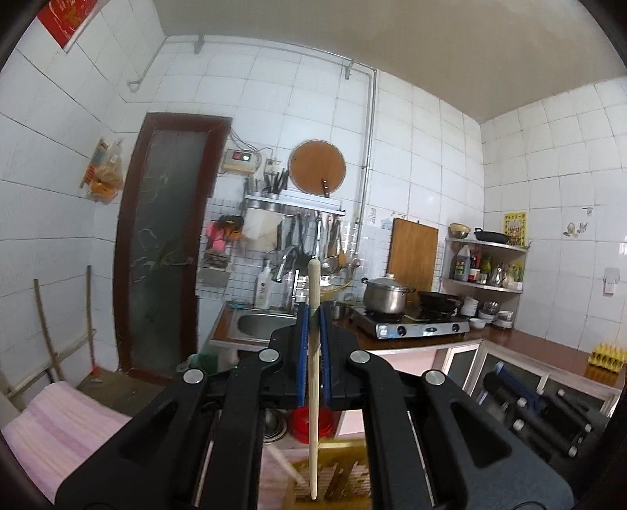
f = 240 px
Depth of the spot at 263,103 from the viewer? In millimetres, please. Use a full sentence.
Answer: Looking through the camera, the spot at 263,103 is about 1381 mm away.
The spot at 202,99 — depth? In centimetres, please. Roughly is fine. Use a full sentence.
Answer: The range from the camera to the spot at 202,99 is 128 cm.
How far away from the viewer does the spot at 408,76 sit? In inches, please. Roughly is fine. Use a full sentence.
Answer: Looking through the camera, the spot at 408,76 is about 62 in away.
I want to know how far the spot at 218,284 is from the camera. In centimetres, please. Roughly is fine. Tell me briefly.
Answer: The depth of the spot at 218,284 is 137 cm.
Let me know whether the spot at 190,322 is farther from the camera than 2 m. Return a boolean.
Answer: False
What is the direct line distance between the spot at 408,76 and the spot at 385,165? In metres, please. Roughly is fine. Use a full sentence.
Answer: The distance separating the spot at 408,76 and the spot at 385,165 is roughly 0.93 m.
